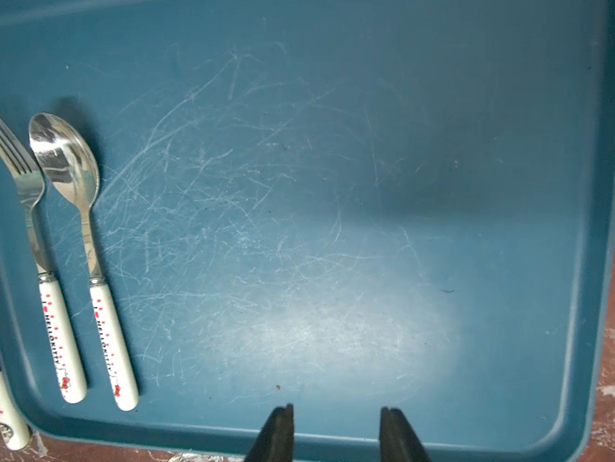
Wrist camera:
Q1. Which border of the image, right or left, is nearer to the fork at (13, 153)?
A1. left

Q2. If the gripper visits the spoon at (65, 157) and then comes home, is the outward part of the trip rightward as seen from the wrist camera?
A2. no

